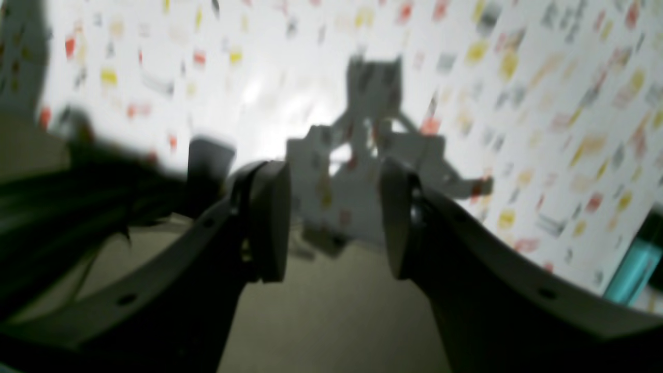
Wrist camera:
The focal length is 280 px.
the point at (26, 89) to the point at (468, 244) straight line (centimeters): 30.5
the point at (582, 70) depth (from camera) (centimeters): 20.5
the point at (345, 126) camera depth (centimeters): 20.8
